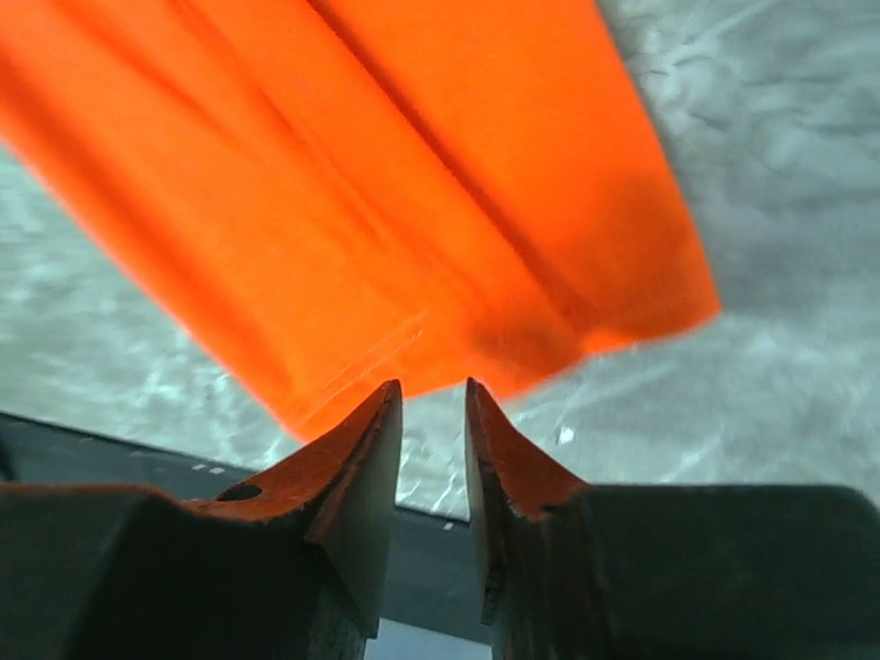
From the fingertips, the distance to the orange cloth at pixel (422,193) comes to two inches.
